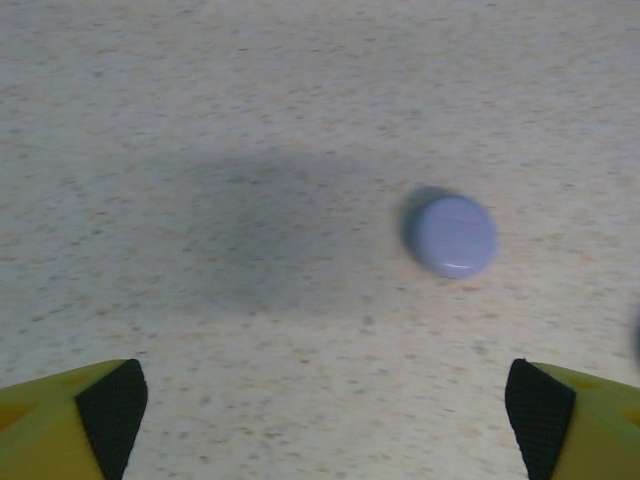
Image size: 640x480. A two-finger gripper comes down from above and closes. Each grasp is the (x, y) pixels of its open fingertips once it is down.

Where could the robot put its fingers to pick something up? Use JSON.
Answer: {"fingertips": [[408, 197], [488, 288]]}

